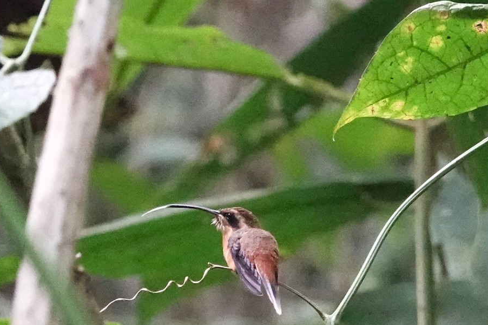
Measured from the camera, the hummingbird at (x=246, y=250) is 31.7 cm away.
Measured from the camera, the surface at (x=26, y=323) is 25.7 cm away.
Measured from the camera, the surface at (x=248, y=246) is 31.8 cm away.
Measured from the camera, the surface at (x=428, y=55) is 30.2 cm away.
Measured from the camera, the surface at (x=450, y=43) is 30.2 cm away.
